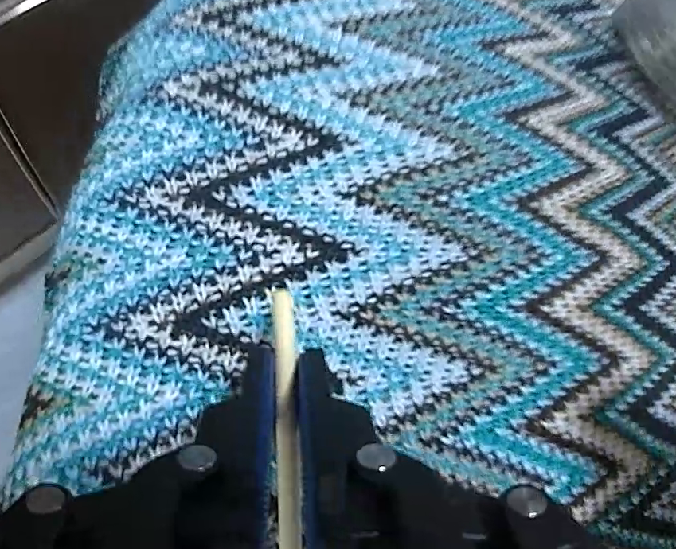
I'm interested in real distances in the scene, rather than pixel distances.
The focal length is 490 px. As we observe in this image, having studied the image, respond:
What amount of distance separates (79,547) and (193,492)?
23 mm

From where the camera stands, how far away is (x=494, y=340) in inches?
6.19

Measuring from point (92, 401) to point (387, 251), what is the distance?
0.331ft

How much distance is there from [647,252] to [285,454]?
175 mm

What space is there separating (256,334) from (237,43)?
109mm

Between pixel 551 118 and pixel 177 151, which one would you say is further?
pixel 551 118

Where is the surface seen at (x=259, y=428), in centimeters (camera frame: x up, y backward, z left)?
(-3.1, -9.3, 1.5)

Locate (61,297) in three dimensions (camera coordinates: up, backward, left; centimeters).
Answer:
(-0.8, -13.2, 8.3)

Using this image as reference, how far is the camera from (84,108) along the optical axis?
1.167 ft

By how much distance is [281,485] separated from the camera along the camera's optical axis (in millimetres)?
123

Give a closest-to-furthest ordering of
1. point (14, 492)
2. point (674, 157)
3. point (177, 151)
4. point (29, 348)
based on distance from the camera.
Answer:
point (14, 492) → point (177, 151) → point (674, 157) → point (29, 348)

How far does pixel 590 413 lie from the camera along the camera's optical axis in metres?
0.159

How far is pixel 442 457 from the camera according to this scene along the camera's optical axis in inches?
5.58

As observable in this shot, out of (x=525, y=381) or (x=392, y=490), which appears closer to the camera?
(x=392, y=490)

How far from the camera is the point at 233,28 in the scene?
168mm

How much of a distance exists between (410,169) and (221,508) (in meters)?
0.129

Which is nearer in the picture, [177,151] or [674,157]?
[177,151]

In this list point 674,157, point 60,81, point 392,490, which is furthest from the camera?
point 60,81

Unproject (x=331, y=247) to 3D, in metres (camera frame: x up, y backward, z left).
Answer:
(0.009, -0.153, 0.002)

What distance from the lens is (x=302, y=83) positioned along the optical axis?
6.57 inches

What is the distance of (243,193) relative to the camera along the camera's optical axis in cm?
15.0

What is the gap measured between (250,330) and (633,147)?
201 mm

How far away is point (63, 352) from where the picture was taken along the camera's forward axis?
0.123 meters
